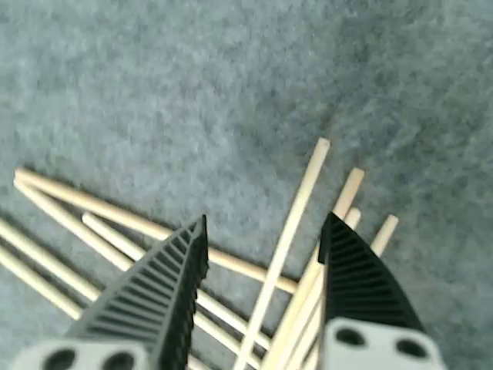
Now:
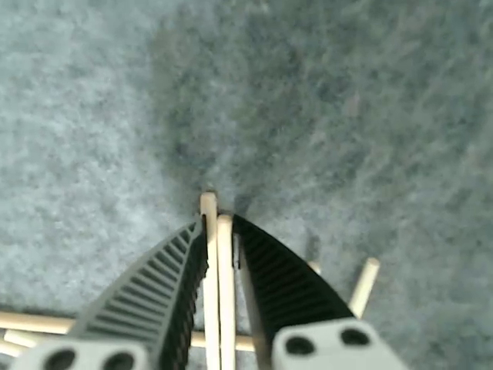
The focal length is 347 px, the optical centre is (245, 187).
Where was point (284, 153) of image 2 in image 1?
[343, 117]
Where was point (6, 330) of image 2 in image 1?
[84, 211]
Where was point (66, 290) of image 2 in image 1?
[146, 192]
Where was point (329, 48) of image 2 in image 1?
[390, 50]
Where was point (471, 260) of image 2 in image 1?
[464, 241]
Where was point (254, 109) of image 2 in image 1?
[331, 80]
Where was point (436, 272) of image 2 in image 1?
[436, 245]
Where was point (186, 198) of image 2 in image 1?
[265, 134]
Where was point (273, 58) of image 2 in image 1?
[353, 49]
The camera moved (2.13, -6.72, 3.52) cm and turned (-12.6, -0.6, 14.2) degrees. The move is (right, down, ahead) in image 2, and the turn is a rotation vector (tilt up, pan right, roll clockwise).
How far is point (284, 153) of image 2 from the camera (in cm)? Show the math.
Match in image 1: (343, 117)
Lens distortion: small
With the camera's turn undone = (343, 117) rotated by (12.6, 0.6, -14.2) degrees = (323, 8)
Disparity in y = 8 - 153 = -145 px
Pixels from centre = 8 - 187 = -179 px
Depth = (focal length * move down - pixels from centre * move ahead) / disparity = (347 * (-6.72) - (-179) * 3.52) / (-145) = (-2331.84 - (-630.08)) / (-145) = -1701.76 / (-145) = 11.7 cm
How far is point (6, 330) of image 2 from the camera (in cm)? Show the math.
Match in image 1: (84, 211)
Lens distortion: small
With the camera's turn undone = (84, 211) rotated by (12.6, 0.6, -14.2) degrees = (90, 173)
Disparity in y = 173 - 330 = -157 px
Pixels from centre = 173 - 187 = -14 px
Depth = (focal length * move down - pixels from centre * move ahead) / disparity = (347 * (-6.72) - (-14) * 3.52) / (-157) = (-2331.84 - (-49.28)) / (-157) = -2282.56 / (-157) = 14.5 cm
